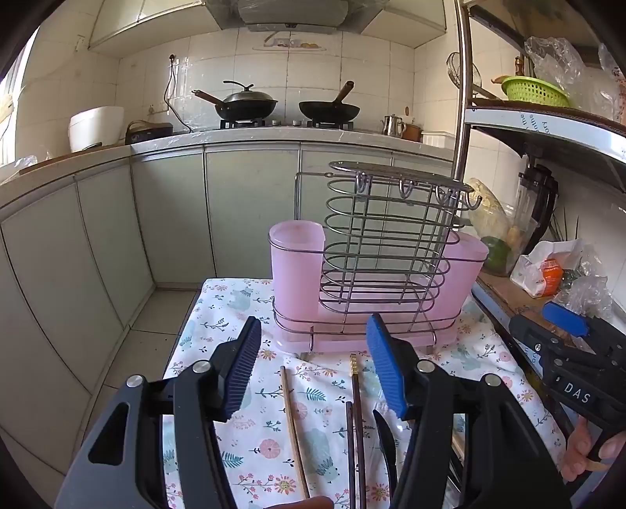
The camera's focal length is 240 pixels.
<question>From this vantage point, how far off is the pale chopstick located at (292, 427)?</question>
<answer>Somewhere near 21 cm.</answer>
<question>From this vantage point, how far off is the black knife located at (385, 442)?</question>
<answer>Somewhere near 19 cm.</answer>
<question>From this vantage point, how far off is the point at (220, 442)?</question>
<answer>Somewhere near 18 cm.</answer>
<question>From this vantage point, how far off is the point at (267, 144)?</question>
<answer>Somewhere near 86 cm.</answer>
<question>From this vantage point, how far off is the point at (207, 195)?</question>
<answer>Somewhere near 93 cm.</answer>
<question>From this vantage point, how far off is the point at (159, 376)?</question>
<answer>Somewhere near 69 cm.</answer>
